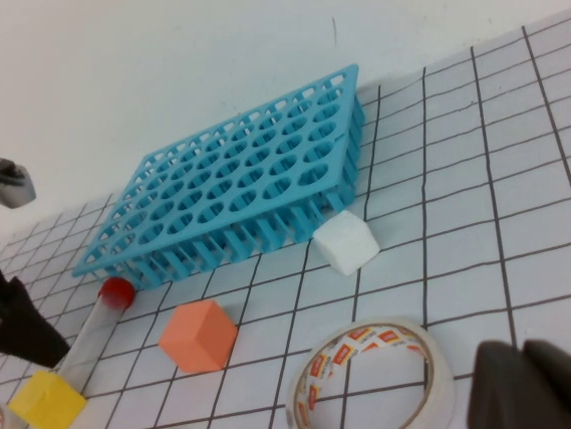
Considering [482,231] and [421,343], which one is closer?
[421,343]

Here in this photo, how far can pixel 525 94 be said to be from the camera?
0.492 metres

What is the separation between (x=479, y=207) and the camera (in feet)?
1.366

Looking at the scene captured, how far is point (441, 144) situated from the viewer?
496 millimetres

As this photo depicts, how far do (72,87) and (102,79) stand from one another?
0.043 m

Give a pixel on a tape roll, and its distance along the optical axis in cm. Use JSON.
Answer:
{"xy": [368, 389], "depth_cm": 34.4}

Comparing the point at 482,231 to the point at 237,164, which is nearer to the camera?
the point at 482,231

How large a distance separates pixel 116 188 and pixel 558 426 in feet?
2.526

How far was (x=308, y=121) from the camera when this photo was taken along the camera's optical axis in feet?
1.753

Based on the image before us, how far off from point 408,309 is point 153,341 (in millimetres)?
213

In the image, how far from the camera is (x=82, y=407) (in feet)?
1.500

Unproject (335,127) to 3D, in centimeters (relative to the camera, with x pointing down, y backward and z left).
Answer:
(-7.2, -49.7, -4.1)

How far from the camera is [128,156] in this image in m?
0.768

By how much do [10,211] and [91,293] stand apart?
35.6 centimetres

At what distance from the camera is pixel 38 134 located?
0.773 metres

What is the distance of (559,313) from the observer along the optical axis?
32.4cm

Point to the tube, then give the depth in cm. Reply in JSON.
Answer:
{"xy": [97, 325], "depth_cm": 53.3}

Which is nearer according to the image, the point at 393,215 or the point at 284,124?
the point at 393,215

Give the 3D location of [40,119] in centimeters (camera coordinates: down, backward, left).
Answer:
(-12.0, -75.7, 30.7)
